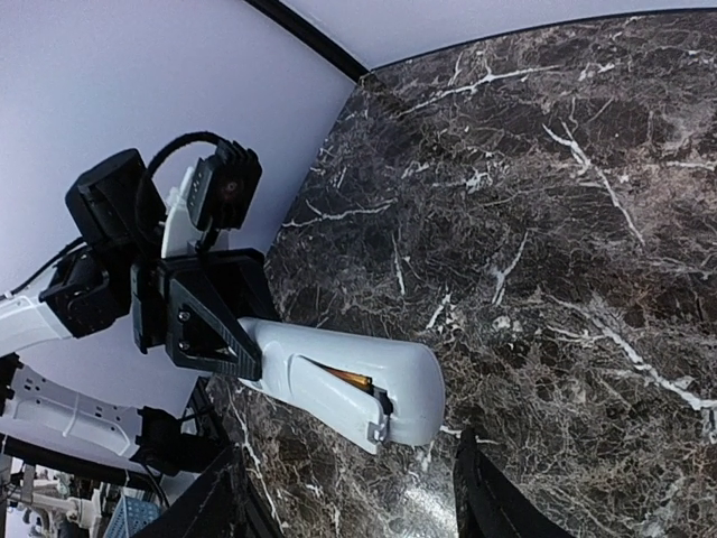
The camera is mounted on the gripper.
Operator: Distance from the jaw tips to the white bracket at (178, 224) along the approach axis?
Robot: 0.161 meters in the pointing direction.
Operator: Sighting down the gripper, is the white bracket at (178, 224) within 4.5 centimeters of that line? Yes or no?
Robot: No
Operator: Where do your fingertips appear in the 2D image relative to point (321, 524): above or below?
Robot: The fingertips appear above point (321, 524) in the 2D image.
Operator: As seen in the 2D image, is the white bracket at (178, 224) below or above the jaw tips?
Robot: The white bracket at (178, 224) appears above the jaw tips in the 2D image.
